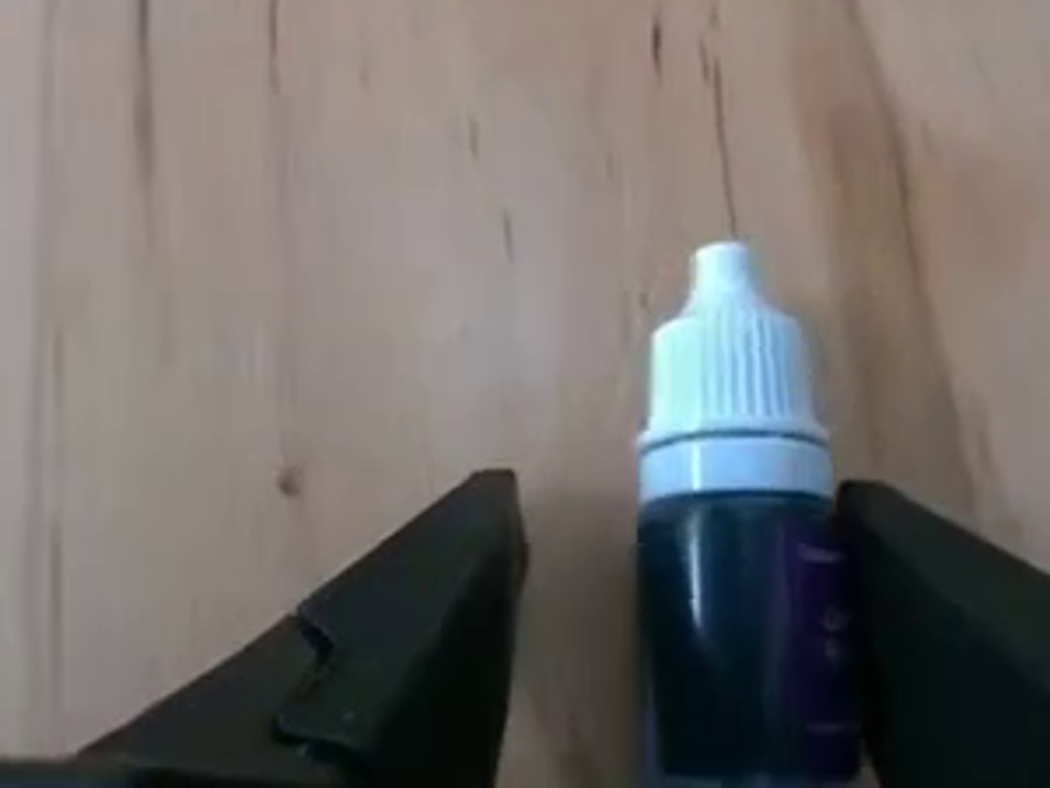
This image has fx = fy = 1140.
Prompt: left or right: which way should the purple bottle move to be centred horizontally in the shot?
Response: Left.

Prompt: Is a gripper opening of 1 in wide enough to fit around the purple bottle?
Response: Yep.

